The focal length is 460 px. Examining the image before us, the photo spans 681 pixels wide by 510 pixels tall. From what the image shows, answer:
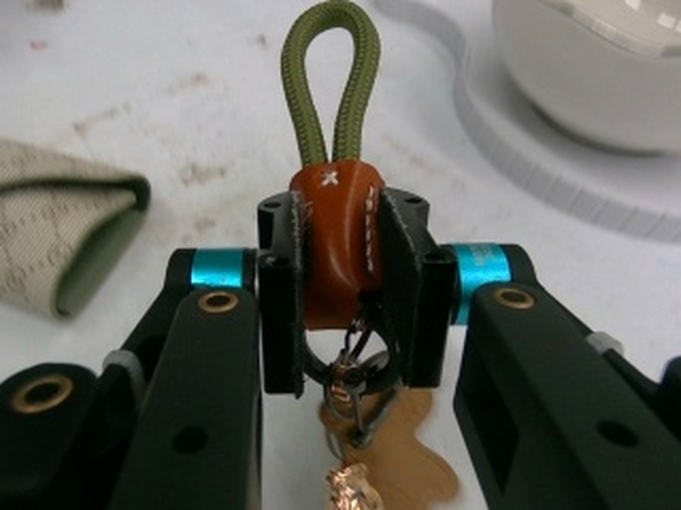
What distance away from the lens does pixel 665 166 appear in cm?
20.3

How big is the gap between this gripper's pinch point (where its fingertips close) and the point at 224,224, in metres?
0.093

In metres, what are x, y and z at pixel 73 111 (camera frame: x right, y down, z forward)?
(-0.140, -0.075, 0.230)

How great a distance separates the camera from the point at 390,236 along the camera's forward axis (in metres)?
0.094

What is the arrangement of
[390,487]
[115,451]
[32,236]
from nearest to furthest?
1. [115,451]
2. [390,487]
3. [32,236]

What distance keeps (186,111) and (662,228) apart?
220 mm

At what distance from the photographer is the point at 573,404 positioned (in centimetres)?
5.6

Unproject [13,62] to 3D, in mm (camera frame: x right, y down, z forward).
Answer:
(-192, -114, 255)

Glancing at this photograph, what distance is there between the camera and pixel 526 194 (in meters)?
0.209

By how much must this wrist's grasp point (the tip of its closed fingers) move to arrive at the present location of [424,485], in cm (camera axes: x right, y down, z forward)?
(2.3, 5.6, 1.4)

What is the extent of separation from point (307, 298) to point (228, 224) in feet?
0.345

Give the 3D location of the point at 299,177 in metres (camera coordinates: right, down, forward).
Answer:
(-0.009, -0.017, 0.103)

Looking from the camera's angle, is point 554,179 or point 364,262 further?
point 554,179

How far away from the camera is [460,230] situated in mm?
194

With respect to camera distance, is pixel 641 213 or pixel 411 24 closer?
pixel 641 213

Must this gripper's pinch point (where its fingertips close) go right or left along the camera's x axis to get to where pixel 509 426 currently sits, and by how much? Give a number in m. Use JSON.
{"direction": "right", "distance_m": 0.025}

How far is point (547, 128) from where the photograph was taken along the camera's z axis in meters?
0.215

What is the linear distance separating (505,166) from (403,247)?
145 mm

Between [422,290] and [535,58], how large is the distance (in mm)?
143

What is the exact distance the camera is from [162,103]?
23.6cm

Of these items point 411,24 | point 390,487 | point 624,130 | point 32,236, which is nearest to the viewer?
point 390,487

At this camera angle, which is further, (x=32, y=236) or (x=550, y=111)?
(x=550, y=111)

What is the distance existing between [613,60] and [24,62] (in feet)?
0.970

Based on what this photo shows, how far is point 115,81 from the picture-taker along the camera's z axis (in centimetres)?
24.7

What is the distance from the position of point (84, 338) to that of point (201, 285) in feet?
0.333

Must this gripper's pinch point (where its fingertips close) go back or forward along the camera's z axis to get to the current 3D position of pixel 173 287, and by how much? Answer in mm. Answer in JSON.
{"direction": "back", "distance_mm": 31}

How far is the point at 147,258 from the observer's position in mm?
178
